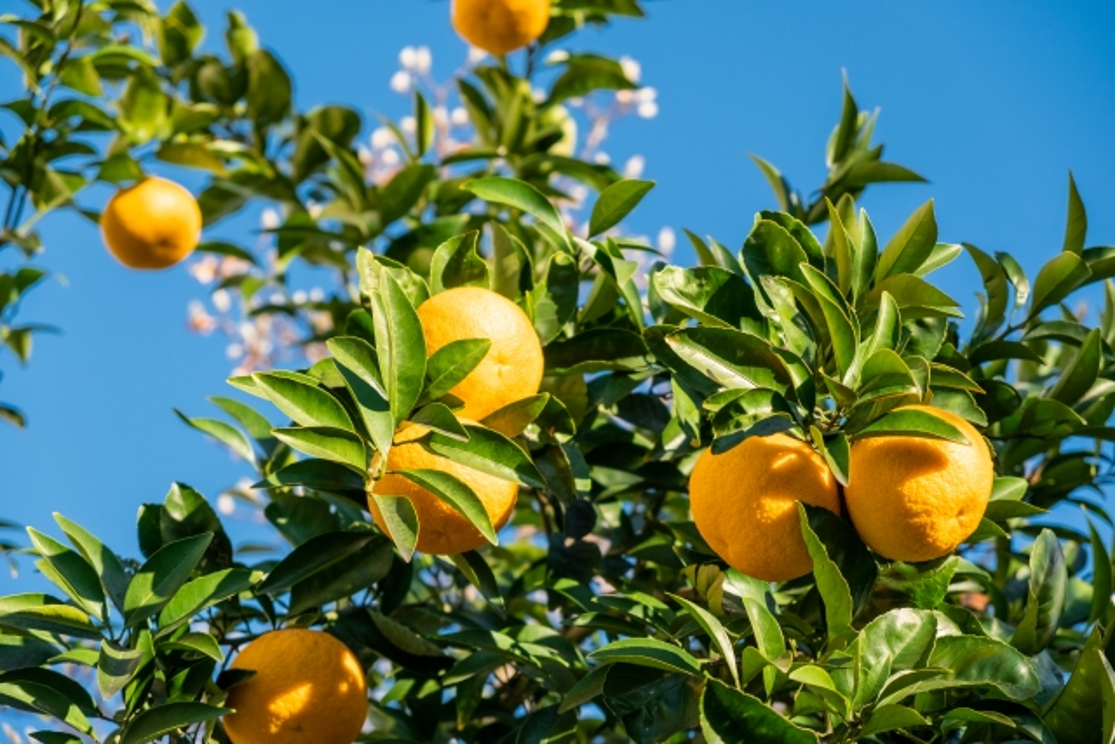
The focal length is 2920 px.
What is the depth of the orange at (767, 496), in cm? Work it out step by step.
Endpoints: (689, 508), (840, 508)
Real size ≈ 7.8 cm
Apparent size = 840 − 689 = 151 px
Distance from the camera = focal length × real size ÷ apparent size = 2920 × 7.8 ÷ 151 = 150.8 cm
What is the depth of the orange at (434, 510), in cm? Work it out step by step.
Endpoints: (388, 451), (506, 522)
Real size ≈ 7.2 cm
Apparent size = √((506 − 388)² + (522 − 451)²) = 138 px
Distance from the camera = focal length × real size ÷ apparent size = 2920 × 7.2 ÷ 138 = 152.3 cm
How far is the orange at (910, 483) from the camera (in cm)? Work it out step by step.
Endpoints: (919, 404), (919, 561)
Real size ≈ 8.1 cm
Apparent size = 561 − 404 = 157 px
Distance from the camera = focal length × real size ÷ apparent size = 2920 × 8.1 ÷ 157 = 150.6 cm
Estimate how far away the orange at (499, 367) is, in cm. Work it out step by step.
Endpoints: (448, 289), (504, 407)
Real size ≈ 7.0 cm
Apparent size = √((504 − 448)² + (407 − 289)²) = 131 px
Distance from the camera = focal length × real size ÷ apparent size = 2920 × 7.0 ÷ 131 = 156.0 cm
